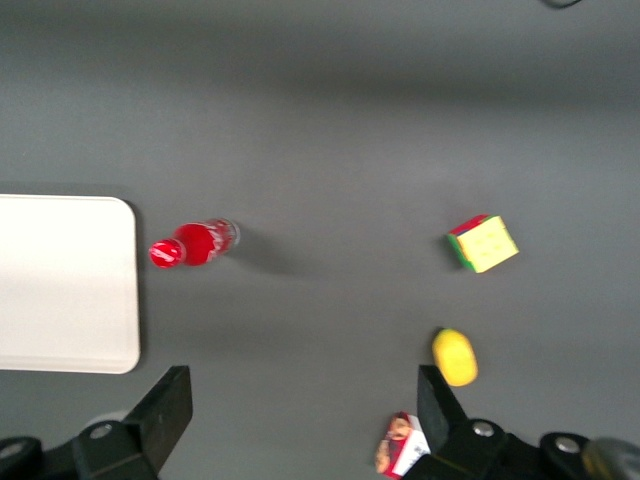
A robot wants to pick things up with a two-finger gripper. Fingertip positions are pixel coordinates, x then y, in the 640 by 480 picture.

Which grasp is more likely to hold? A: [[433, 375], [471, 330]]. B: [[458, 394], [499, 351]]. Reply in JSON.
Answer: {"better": "A", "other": "slips"}

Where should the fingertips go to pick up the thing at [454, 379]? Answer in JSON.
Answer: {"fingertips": [[428, 361], [474, 348]]}

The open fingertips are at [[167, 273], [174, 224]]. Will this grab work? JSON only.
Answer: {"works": true}

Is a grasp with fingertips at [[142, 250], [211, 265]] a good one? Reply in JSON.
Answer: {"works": true}

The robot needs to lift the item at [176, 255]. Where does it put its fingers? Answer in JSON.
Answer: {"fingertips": [[176, 225], [193, 272]]}

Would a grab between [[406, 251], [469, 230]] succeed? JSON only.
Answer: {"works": false, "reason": "finger_hits_object"}

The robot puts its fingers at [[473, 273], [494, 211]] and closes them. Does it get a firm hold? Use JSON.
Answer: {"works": true}

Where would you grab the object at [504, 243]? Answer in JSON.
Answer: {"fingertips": [[444, 247], [508, 229]]}

